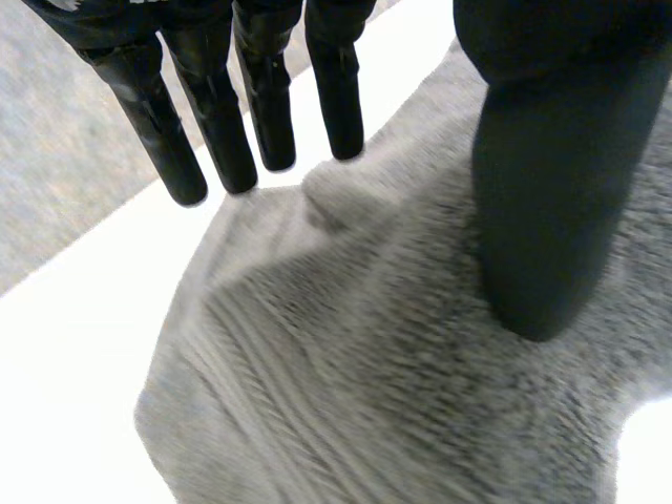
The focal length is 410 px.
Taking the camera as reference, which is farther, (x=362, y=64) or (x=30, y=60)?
(x=362, y=64)

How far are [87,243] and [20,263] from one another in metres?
0.092

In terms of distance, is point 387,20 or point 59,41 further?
point 387,20

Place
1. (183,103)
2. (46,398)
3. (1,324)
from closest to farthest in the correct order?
(46,398) → (1,324) → (183,103)

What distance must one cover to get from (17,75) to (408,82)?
0.473 meters

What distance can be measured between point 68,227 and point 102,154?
0.363ft

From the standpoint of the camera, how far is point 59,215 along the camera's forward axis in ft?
1.819

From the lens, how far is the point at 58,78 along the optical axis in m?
0.508

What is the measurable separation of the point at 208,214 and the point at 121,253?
119 millimetres

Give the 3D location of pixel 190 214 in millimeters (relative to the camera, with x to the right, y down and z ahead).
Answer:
(-180, -50, 507)

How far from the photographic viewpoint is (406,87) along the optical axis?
514 mm

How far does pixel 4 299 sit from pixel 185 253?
0.277 metres

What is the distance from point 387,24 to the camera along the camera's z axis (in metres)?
0.671

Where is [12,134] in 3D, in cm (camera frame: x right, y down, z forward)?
(-39.9, -14.8, 50.2)

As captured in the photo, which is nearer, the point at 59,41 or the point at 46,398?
the point at 46,398

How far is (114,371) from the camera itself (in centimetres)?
36.6

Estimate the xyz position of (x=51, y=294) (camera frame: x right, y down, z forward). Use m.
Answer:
(-0.343, 0.047, 0.492)

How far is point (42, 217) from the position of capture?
54.5 centimetres

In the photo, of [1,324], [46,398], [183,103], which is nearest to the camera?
[46,398]

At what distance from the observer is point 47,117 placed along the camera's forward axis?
0.514 metres

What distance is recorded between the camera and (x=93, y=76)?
0.525m

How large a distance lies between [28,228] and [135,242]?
0.164m

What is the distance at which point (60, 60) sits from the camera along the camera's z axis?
503mm
